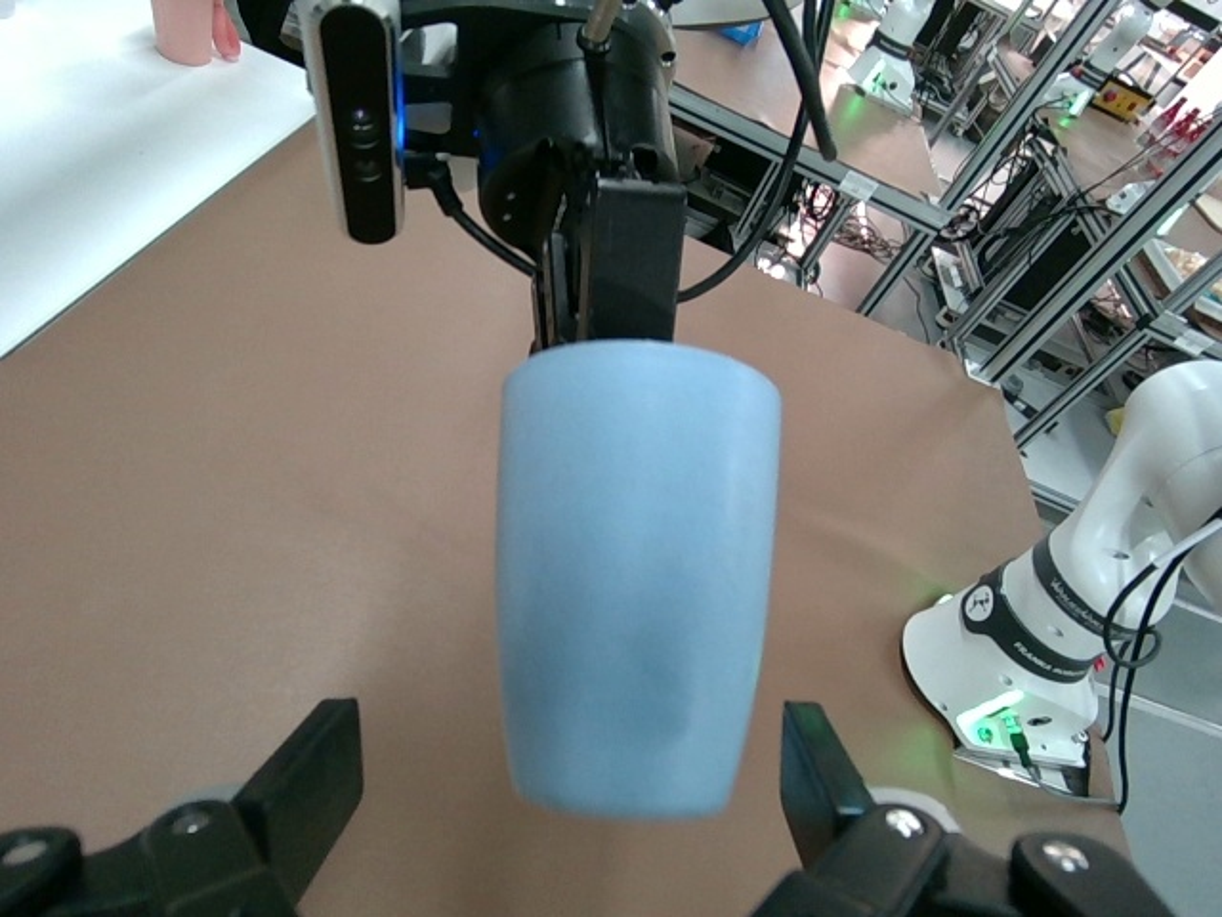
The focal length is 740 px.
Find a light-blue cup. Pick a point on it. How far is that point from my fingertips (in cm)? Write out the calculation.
Where the fingertips would meet: at (570, 746), depth ≈ 16.4 cm
Light-blue cup: at (638, 444), depth ≈ 23.0 cm
Forward = object depth - fingertip depth = 23.0 - 16.4 = 6.6 cm
Right of the fingertips ≈ 1.7 cm
Down from the fingertips ≈ -6.9 cm
Distance = sqrt(forward^2 + right^2 + down^2) = sqrt(6.6^2 + 1.7^2 + (-6.9)^2) = 9.7 cm
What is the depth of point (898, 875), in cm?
9.4
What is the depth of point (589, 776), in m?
0.231
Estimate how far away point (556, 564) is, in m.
0.235
